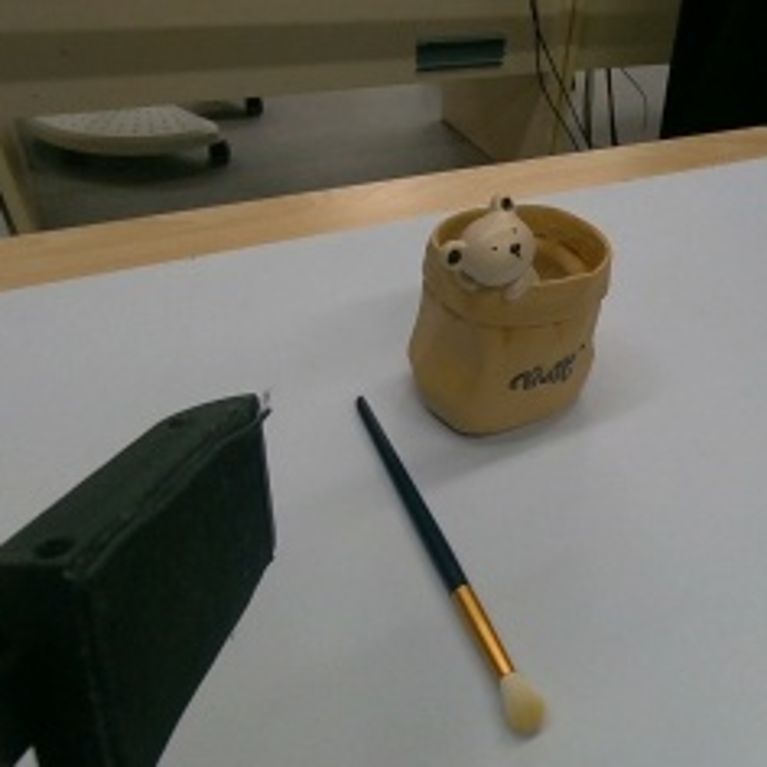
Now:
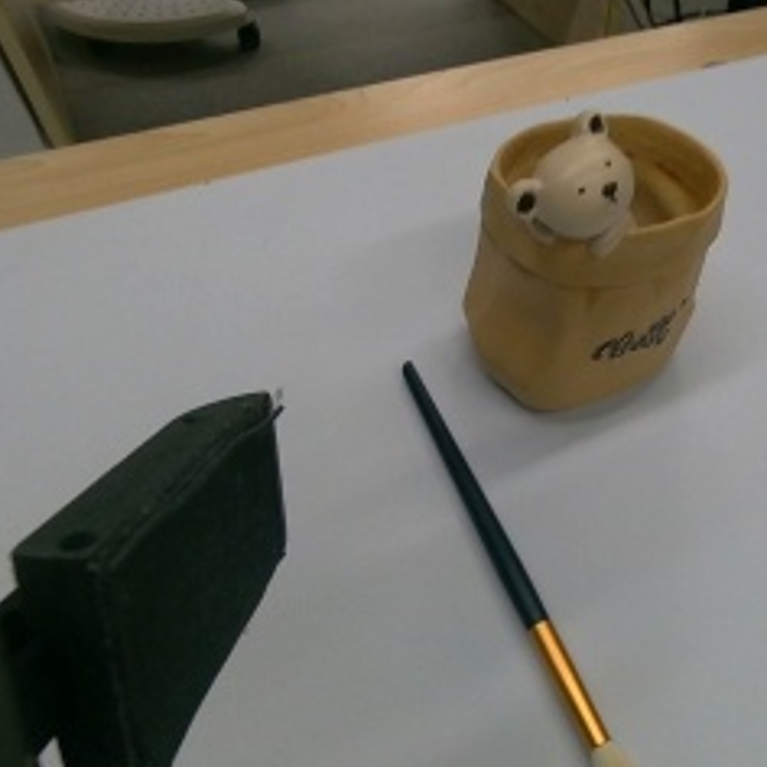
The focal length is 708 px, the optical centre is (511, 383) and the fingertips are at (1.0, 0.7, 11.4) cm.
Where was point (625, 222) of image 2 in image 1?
[530, 275]
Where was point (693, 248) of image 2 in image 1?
[587, 300]
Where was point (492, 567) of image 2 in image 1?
[426, 552]
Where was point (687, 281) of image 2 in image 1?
[584, 328]
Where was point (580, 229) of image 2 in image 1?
[495, 278]
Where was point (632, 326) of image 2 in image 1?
[540, 362]
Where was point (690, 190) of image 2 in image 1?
[585, 260]
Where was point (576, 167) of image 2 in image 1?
[491, 232]
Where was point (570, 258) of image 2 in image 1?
[488, 302]
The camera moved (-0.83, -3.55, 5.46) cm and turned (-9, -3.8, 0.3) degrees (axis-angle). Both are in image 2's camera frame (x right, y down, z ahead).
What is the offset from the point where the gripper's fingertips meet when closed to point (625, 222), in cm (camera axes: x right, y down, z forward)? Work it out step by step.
Match in image 1: (530, 275)
Lens distortion: small
Without the rotation = (530, 275) rotated by (9, 3.8, -0.3) degrees = (578, 156)
Shift in y = 156 − 222 = -66 px
Pixels from centre = 156 − 383 = -227 px
Depth = (focal length × move down − pixels from centre × move ahead) / shift = (708 × (-3.55) − (-227) × 5.46) / (-66) = (-2513.4 − (-1239.42)) / (-66) = -1273.98 / (-66) = 19.3 cm
Right of the camera = (x − centre x) × depth / focal length = (625 − 511) × 19.3 / 708 = 3.1 cm
Down from the camera = (y − centre y) × depth / focal length = (222 − 383) × 19.3 / 708 = -4.4 cm
Offset = (right, down, depth) − fingertips = (3.1, -4.4, 19.3) − (1.0, 0.7, 11.4) = (2.1, -5.1, 7.9) cm
If I closed now, would that point be between the fingertips? no
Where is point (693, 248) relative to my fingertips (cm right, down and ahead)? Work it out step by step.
Match in image 1: (587, 300)
Lens distortion: small
Without the rotation = (587, 300) rotated by (9, 3.8, -0.3) degrees = (637, 182)
Shift in y = 182 − 248 = -66 px
Pixels from centre = 182 − 383 = -201 px
Depth = (focal length × move down − pixels from centre × move ahead) / shift = (708 × (-3.55) − (-201) × 5.46) / (-66) = (-2513.4 − (-1097.46)) / (-66) = -1415.94 / (-66) = 21.5 cm
Right of the camera = (x − centre x) × depth / focal length = (693 − 511) × 21.5 / 708 = 5.5 cm
Down from the camera = (y − centre y) × depth / focal length = (248 − 383) × 21.5 / 708 = -4.1 cm
Offset = (right, down, depth) − fingertips = (5.5, -4.1, 21.5) − (1.0, 0.7, 11.4) = (4.5, -4.8, 10.1) cm
If I closed now, would that point be between the fingertips? no
